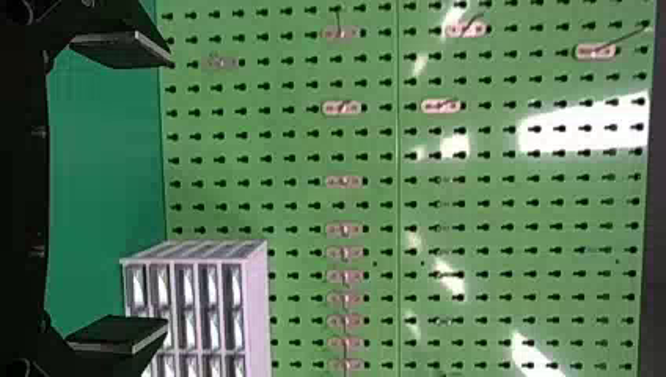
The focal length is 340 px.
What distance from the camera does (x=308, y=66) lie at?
0.694 meters

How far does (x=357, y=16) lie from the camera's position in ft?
2.236

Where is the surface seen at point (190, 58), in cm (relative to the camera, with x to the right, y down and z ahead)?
(-29.5, -27.6, 70.5)

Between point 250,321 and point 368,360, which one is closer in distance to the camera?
point 250,321

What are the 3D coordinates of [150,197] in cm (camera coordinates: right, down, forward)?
(-36.7, 1.3, 67.9)

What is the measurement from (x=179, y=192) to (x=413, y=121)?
20.30 inches

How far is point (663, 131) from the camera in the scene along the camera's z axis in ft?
3.310

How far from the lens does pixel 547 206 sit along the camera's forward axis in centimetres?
69.2

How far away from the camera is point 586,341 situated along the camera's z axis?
70.9 centimetres

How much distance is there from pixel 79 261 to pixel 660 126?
4.889ft

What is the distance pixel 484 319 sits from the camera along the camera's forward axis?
734mm

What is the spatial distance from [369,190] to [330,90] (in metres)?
0.222

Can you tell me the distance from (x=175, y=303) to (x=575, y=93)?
2.805ft

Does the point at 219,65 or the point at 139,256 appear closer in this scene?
the point at 139,256

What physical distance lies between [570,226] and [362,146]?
1.513 feet

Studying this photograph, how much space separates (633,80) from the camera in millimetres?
664

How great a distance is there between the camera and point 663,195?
850 mm

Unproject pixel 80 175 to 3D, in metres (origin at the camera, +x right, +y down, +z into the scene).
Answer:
(-0.377, -0.023, 0.504)

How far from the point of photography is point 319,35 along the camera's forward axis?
0.687 metres

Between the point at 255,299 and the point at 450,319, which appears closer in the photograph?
the point at 255,299

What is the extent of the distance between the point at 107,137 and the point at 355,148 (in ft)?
1.465
